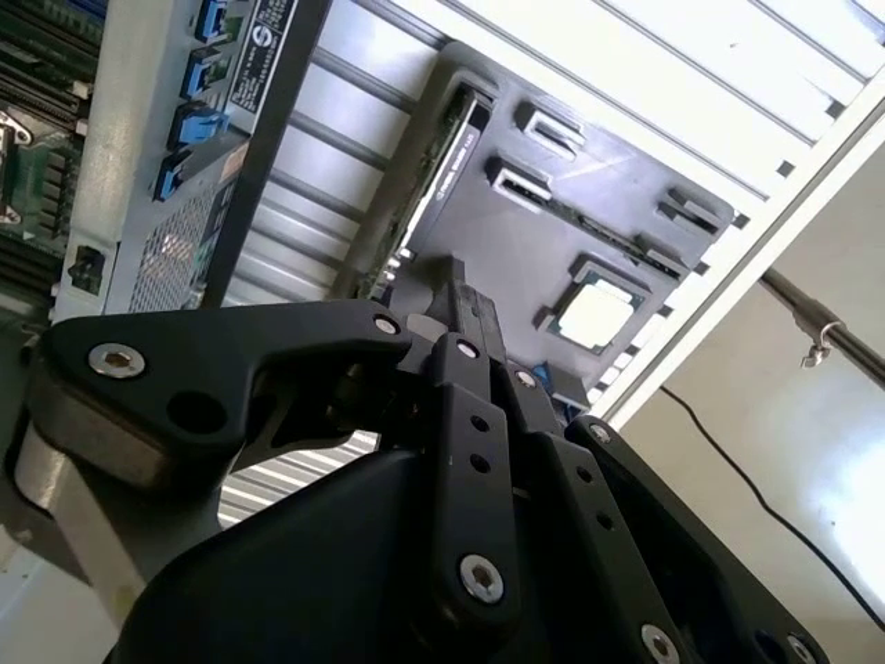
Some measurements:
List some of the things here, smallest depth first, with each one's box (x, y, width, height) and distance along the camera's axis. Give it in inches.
- metal server chassis: [0, 284, 827, 380]; 2.7 in
- metal server chassis: [53, 0, 200, 321]; 8.1 in
- metal pole: [202, 0, 130, 308]; 11.5 in
- green circuit board: [0, 0, 102, 307]; 11.5 in
- gray plastic tray: [333, 43, 401, 346]; 14.8 in
- metal pole: [761, 270, 124, 119]; 20.0 in

